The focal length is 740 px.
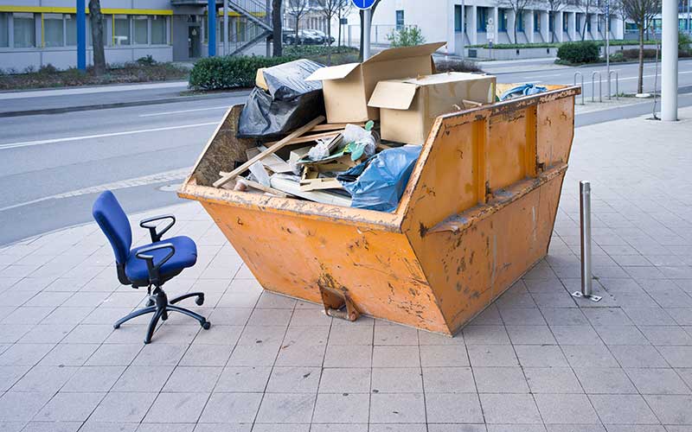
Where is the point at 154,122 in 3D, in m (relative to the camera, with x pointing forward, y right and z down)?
(18.34, -4.73, -2.32)

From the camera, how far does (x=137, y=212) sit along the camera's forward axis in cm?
922

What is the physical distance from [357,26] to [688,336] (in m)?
64.2

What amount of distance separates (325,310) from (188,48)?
137ft

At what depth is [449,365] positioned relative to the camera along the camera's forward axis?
15.4 ft

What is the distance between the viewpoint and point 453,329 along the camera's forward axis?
5160 millimetres

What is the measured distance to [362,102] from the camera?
5.50m

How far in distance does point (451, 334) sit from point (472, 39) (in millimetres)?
60499

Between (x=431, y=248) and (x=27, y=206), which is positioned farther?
(x=27, y=206)

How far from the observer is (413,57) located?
5.93m

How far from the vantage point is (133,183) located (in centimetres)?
1105

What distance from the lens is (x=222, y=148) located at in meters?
5.89

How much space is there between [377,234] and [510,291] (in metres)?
1.96

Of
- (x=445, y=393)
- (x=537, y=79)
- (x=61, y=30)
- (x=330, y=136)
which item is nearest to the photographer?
(x=445, y=393)

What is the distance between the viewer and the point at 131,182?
11.1m

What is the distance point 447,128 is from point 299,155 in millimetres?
1438

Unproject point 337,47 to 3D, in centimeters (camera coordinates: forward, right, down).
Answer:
(4897, -54, -1108)

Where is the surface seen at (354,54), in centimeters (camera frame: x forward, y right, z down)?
(4656, 51, -1016)

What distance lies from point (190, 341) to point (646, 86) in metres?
25.7

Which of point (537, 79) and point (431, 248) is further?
point (537, 79)

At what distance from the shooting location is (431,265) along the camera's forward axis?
4.72 m

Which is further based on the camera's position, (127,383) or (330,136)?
(330,136)

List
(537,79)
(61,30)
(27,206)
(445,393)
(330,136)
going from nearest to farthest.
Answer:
(445,393) < (330,136) < (27,206) < (537,79) < (61,30)
